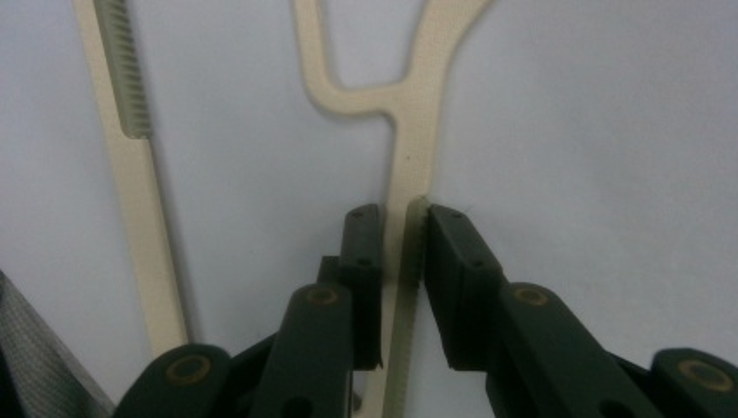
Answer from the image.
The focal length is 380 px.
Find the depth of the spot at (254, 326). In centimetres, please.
Roughly 11.4 centimetres.
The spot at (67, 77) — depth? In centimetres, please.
The spot at (67, 77) sits about 10.1 centimetres away.
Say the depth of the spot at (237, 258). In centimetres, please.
Estimated at 11.0 centimetres.
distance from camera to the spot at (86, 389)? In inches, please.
The spot at (86, 389) sits about 4.7 inches away.
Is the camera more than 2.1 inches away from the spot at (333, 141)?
Yes
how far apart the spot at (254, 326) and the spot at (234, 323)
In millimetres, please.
That's roughly 6 millimetres.
